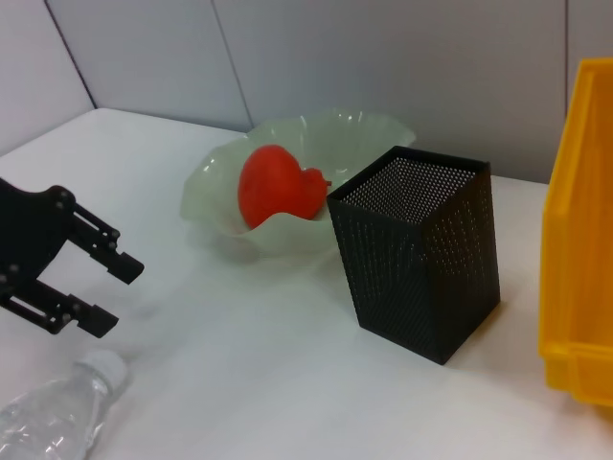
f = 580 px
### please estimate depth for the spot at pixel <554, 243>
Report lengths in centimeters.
About 28 cm.

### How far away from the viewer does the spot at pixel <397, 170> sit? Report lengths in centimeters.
Approximately 40 cm.

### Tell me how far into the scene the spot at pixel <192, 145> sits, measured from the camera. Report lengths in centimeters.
Roughly 77 cm.

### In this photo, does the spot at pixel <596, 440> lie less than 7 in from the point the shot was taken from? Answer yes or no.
No

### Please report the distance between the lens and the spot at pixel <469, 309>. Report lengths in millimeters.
The depth is 371 mm.

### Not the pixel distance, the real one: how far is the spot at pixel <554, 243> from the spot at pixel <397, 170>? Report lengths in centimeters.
My estimate is 14 cm.

